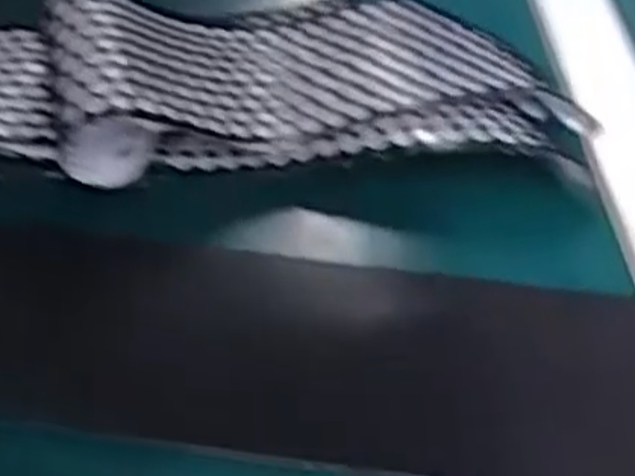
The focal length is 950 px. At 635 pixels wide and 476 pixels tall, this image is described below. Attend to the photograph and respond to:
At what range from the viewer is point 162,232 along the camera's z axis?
0.431 m

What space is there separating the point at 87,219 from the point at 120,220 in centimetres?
1.9

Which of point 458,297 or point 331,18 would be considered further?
point 331,18

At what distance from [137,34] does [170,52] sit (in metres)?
0.019

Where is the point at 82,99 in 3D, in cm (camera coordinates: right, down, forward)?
(-10.2, -6.0, 40.9)

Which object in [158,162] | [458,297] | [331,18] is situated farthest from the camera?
[331,18]

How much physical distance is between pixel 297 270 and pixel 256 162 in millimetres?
60

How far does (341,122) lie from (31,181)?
0.489 feet

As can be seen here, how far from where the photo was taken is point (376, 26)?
0.482 metres

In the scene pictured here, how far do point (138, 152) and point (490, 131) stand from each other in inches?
6.44

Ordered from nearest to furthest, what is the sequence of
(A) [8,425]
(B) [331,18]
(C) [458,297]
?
1. (A) [8,425]
2. (C) [458,297]
3. (B) [331,18]

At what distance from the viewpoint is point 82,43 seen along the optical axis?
17.16 inches

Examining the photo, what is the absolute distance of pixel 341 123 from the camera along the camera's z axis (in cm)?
45.0

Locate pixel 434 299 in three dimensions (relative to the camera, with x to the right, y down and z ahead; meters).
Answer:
(0.050, 0.026, 0.415)

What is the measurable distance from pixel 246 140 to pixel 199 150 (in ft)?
0.078

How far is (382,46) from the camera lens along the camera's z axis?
478 mm

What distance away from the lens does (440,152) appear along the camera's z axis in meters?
0.430

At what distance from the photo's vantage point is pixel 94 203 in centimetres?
43.2

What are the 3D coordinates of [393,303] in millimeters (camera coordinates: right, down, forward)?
(33, 29, 422)

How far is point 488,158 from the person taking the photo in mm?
422

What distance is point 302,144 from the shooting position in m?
0.448

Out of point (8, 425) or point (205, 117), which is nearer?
point (8, 425)

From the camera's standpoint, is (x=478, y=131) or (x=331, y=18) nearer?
(x=478, y=131)
